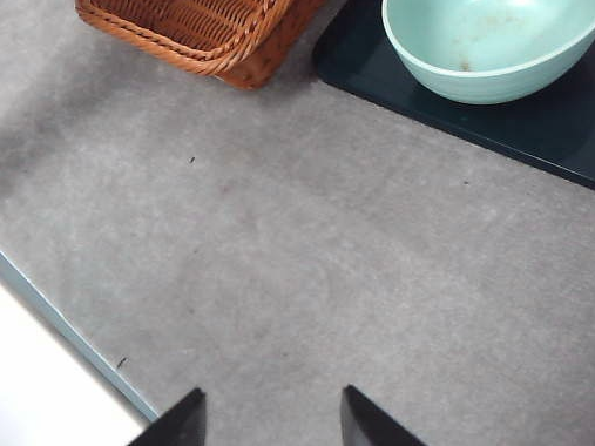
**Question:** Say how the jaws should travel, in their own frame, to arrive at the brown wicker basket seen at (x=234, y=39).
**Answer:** left by 0.024 metres / up by 0.091 metres / forward by 0.261 metres

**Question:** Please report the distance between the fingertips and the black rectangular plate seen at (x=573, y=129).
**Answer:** roughly 0.266 metres

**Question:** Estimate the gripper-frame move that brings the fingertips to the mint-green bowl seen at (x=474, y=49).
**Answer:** right by 0.128 metres / up by 0.085 metres / forward by 0.260 metres

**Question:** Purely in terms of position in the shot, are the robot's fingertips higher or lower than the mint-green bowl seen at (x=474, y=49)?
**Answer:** lower

